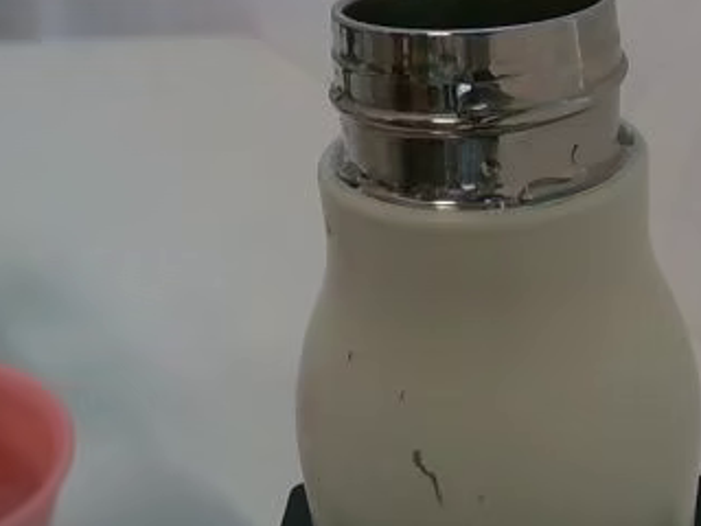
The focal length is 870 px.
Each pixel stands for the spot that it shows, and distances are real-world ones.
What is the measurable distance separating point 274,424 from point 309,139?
294mm

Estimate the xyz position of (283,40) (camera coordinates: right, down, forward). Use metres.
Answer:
(-0.055, -0.187, 0.731)

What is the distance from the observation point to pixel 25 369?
38.2cm

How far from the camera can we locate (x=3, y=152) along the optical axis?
0.53 metres

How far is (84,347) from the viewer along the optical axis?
0.40 meters

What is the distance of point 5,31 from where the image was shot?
1.02 metres

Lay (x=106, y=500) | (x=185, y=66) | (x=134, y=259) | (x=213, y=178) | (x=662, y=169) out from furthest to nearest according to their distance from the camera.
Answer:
(x=185, y=66) > (x=213, y=178) > (x=662, y=169) > (x=134, y=259) > (x=106, y=500)

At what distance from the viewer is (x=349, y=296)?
0.12m

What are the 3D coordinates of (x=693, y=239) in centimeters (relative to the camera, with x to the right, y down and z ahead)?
(20.8, -1.4, 50.3)

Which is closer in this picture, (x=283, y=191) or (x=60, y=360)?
(x=60, y=360)

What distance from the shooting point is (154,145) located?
576mm

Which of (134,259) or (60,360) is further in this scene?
(134,259)

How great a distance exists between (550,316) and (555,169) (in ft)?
0.07

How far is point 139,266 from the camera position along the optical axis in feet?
1.51

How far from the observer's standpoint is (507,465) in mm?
120

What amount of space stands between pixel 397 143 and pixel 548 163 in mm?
20

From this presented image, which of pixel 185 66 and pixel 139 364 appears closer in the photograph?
pixel 139 364

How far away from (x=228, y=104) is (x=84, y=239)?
0.713 feet

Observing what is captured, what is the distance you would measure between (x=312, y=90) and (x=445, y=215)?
0.61 m

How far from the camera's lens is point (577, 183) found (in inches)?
4.35

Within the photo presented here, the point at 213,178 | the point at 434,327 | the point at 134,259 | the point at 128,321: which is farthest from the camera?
the point at 213,178

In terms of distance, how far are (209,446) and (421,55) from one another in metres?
0.29

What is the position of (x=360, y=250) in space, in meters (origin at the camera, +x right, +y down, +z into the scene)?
(0.002, -0.002, 0.120)
